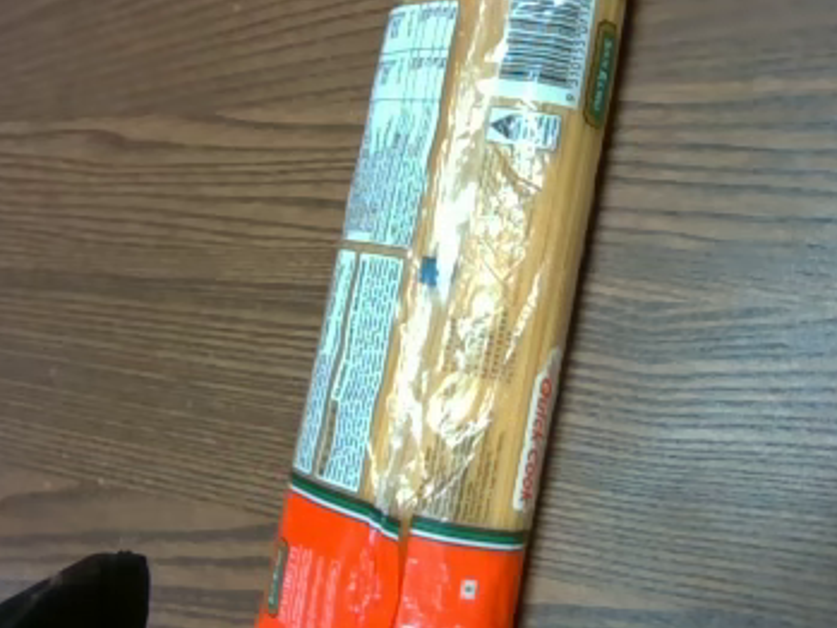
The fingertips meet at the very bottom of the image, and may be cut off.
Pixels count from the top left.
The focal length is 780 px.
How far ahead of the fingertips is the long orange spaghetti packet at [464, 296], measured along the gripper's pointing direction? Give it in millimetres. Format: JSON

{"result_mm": 147}

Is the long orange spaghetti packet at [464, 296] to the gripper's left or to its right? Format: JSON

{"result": "left"}

